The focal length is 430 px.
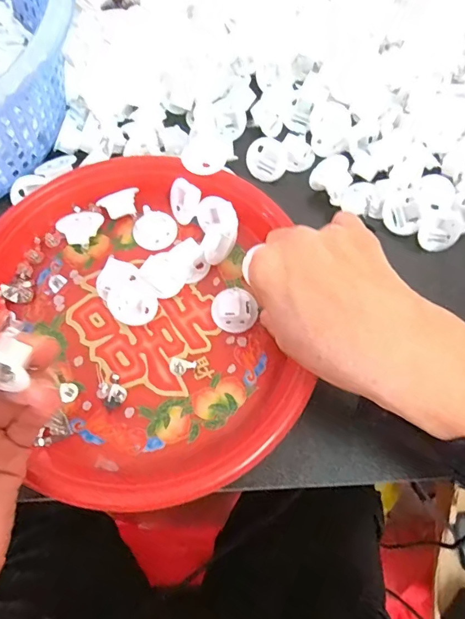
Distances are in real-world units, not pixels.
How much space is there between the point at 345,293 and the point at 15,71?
0.741 feet

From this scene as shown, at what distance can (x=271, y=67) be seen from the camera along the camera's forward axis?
372 mm

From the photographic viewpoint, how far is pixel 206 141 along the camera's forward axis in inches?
13.16

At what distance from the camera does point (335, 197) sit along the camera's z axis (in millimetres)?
335

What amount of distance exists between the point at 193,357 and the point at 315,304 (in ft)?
0.398

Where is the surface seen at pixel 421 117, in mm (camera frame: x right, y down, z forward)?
(158, -161, 358)

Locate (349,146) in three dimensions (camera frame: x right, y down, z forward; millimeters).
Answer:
(97, -135, 354)

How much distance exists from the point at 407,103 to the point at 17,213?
32.6 centimetres

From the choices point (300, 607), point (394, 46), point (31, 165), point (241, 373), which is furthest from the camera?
point (300, 607)

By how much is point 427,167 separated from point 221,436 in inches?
10.66

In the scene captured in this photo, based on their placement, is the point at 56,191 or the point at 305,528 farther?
the point at 305,528

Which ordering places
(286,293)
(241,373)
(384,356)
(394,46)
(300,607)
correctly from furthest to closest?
(300,607)
(394,46)
(241,373)
(286,293)
(384,356)

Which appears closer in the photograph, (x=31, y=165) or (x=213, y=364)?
(x=213, y=364)

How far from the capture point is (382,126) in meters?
0.357

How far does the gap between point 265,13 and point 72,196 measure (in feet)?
0.732

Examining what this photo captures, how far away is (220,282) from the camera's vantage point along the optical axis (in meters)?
0.316

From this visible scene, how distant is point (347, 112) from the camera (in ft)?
1.165

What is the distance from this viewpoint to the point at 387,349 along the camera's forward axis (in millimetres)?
184

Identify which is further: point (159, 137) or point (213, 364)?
point (159, 137)

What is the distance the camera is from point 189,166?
1.057ft

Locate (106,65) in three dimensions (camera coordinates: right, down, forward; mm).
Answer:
(-106, -207, 362)

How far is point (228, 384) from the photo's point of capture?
0.951 feet

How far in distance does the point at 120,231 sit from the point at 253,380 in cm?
15.5
